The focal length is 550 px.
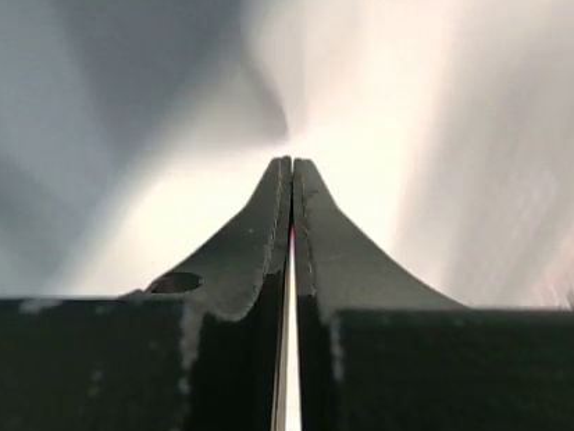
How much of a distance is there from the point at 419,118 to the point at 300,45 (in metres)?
0.051

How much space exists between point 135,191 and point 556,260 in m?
0.171

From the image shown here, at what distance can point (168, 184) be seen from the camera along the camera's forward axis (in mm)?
176

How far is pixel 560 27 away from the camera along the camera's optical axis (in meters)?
0.168

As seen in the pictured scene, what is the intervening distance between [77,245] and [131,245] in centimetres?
1.8

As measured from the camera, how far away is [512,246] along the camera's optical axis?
0.229 meters

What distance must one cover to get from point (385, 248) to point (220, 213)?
0.231 ft

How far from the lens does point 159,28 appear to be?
14.2 centimetres

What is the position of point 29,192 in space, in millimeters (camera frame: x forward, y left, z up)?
(166, 79, 7)

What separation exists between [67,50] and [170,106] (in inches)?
1.24

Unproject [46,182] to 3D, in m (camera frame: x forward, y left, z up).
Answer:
(0.165, 0.074, 0.010)

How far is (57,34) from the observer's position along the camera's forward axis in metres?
0.137

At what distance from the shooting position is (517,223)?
0.221m

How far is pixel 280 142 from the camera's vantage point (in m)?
0.175

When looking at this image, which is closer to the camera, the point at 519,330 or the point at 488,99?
the point at 519,330

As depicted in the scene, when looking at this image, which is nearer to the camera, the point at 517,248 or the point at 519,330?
the point at 519,330

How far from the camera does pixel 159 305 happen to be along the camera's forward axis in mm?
40

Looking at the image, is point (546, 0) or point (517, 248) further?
point (517, 248)

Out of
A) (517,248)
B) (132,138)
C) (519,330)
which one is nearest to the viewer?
(519,330)

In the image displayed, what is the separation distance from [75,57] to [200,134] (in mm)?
42

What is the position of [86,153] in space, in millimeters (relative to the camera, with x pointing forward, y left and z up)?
(161, 60, 19)

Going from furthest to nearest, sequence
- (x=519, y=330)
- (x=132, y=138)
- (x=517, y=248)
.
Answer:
(x=517, y=248) > (x=132, y=138) > (x=519, y=330)

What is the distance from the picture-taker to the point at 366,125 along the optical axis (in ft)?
0.584
